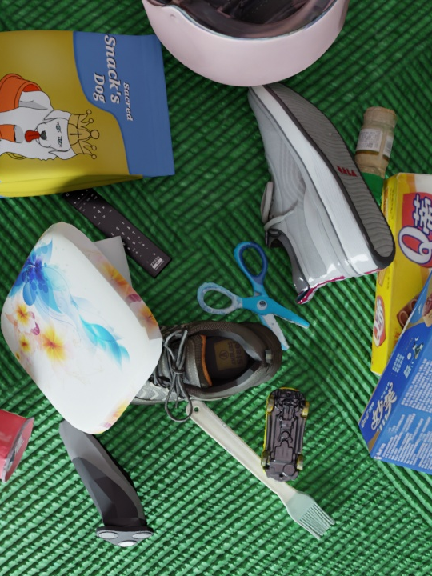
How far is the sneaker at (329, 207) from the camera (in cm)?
81.4
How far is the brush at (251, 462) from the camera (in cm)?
84.1
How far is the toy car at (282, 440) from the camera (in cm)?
83.3
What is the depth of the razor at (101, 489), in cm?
80.4
